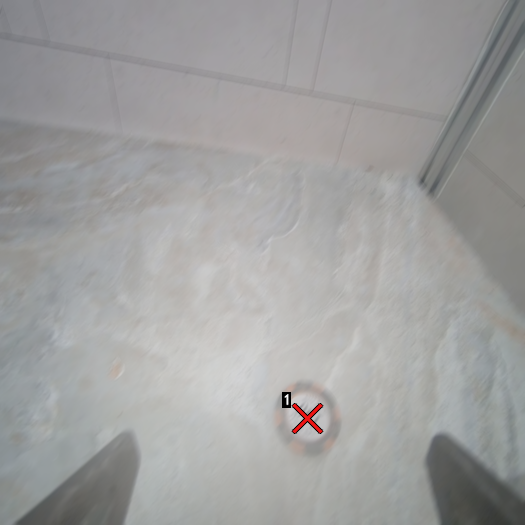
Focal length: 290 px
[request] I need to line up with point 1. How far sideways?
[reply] right by 1.3 centimetres
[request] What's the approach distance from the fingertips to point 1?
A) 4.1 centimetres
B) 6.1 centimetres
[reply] B
